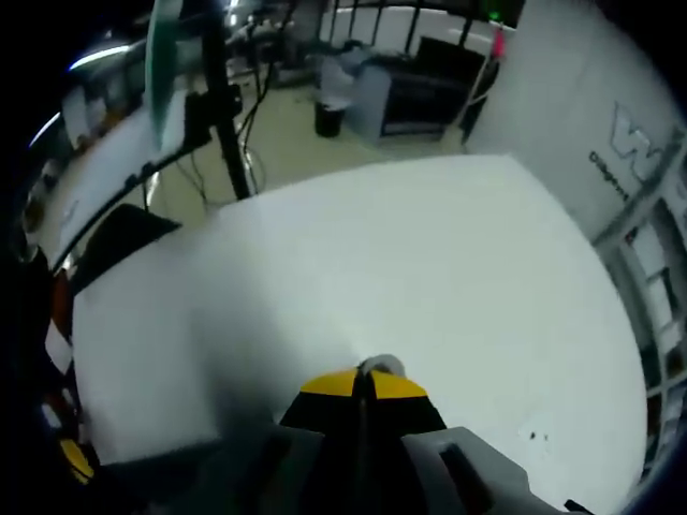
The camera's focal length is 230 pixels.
range to point (283, 296) = 0.229 m
lens-to-point (302, 140) distance = 1.691 m
point (430, 229) depth value = 0.309 m
point (263, 118) depth (from camera) = 1.860 m
farther from viewpoint point (481, 159) vs point (332, 307) = point (481, 159)
